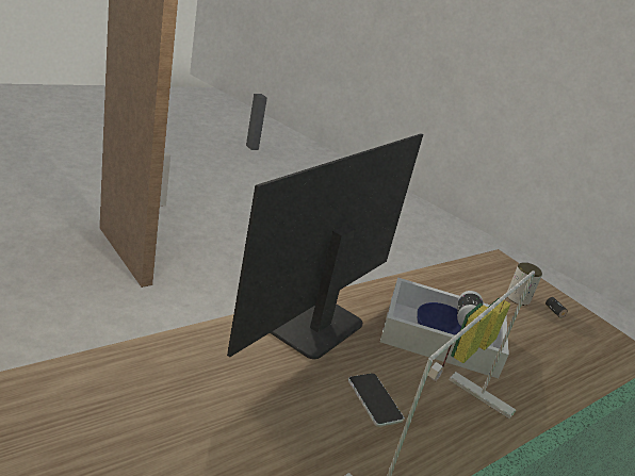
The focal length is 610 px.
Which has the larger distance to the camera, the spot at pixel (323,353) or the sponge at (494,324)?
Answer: the spot at pixel (323,353)
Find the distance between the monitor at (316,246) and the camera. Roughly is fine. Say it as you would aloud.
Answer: one hundred thirty-three centimetres
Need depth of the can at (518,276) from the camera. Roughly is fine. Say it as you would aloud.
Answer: one hundred seventy-six centimetres
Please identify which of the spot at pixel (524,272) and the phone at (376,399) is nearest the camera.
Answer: the phone at (376,399)
